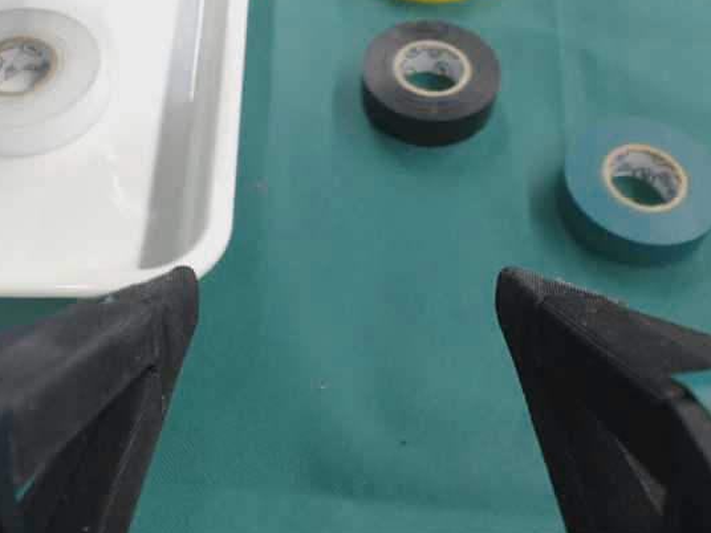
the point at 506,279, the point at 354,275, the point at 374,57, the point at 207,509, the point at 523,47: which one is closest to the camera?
the point at 506,279

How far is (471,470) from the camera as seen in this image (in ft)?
1.047

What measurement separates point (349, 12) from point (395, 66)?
0.210ft

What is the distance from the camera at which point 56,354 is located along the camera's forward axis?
0.355ft

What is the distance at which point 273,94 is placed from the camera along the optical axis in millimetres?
417

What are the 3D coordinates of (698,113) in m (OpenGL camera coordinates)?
(0.170, 0.076, -0.425)

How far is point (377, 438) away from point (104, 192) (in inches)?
6.59

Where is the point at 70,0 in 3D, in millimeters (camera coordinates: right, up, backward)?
(-151, 141, -449)

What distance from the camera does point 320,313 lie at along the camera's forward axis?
1.154 ft

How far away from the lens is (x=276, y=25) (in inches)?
17.47

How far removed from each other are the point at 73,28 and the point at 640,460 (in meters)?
0.370

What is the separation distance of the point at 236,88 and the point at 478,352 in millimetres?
151

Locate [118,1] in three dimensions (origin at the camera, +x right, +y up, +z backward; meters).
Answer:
(-0.126, 0.141, -0.451)

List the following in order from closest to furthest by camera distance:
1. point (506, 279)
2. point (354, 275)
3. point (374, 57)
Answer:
point (506, 279), point (354, 275), point (374, 57)

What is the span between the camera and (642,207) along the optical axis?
0.370 m

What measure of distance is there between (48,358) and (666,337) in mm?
82

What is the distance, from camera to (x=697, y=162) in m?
0.385

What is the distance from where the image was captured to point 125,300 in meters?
0.135

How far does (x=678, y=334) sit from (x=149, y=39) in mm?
372

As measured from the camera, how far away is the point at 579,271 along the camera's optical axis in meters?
0.371

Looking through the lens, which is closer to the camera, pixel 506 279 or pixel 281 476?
pixel 506 279

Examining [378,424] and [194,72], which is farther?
[194,72]

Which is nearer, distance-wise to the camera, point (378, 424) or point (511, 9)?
point (378, 424)
